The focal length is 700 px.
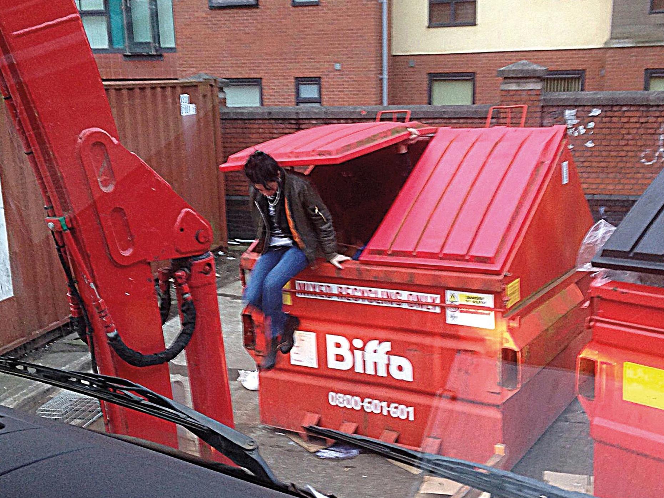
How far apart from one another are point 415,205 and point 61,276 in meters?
3.50

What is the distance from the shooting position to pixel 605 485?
2908mm

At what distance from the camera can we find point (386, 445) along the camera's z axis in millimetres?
1887

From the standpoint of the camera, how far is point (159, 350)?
3.00 m

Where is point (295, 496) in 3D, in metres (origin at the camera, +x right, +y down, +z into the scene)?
(-0.09, 0.59, 1.67)

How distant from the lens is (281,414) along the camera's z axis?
446 centimetres

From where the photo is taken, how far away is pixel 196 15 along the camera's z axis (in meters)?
12.3

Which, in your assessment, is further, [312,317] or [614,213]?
[614,213]

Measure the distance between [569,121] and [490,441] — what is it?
6195 millimetres

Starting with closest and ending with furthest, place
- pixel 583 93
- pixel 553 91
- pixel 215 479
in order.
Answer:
1. pixel 215 479
2. pixel 583 93
3. pixel 553 91

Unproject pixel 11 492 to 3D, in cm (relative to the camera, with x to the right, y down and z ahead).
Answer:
(-71, 54, 156)

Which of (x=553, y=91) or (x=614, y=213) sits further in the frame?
(x=553, y=91)

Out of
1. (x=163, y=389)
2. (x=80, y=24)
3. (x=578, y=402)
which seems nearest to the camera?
(x=80, y=24)

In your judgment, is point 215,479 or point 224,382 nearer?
point 215,479

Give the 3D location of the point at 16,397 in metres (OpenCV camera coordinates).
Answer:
(-1.19, 0.56, 2.65)

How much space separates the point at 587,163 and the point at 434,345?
19.5ft

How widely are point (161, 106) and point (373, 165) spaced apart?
394 centimetres

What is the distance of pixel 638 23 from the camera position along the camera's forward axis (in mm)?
12648

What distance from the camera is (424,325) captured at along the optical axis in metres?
3.92

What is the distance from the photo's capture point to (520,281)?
388cm

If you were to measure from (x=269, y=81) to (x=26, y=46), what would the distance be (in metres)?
12.2

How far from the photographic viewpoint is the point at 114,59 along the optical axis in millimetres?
8094

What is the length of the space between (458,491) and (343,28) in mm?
12222
